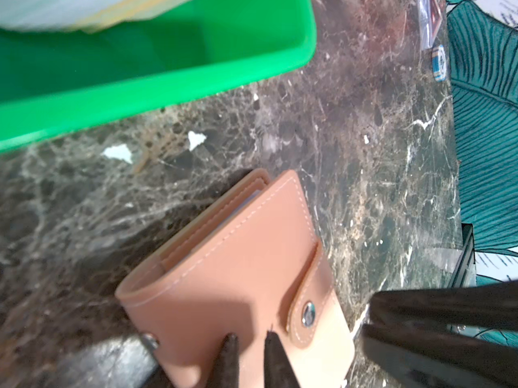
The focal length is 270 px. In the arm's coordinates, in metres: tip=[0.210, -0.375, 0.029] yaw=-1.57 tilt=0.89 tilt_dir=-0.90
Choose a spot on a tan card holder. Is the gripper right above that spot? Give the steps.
Tan card holder: at (241, 273)
Going straight down, the gripper lands at: (242, 347)
Error right in the image ~ -0.001 m
Error up in the image ~ 0.024 m
Image right, in the arm's axes = (cos(yaw), sin(yaw)) = (cos(-1.57), sin(-1.57)) = (0.001, -1.000)
Image up, in the arm's axes = (-sin(yaw), cos(yaw)) = (1.000, 0.001)
Move = error right * image right + error up * image up = -0.001 * (0.001, -1.000) + 0.024 * (1.000, 0.001) = (0.024, 0.001) m
Target = tip + move = (0.210, -0.375) + (0.024, 0.001) = (0.234, -0.374) m
Length of the move = sqrt(0.024**2 + 0.001**2) = 0.024 m
Lined up (within 0.02 m)? 0.024 >= 0.02, so no
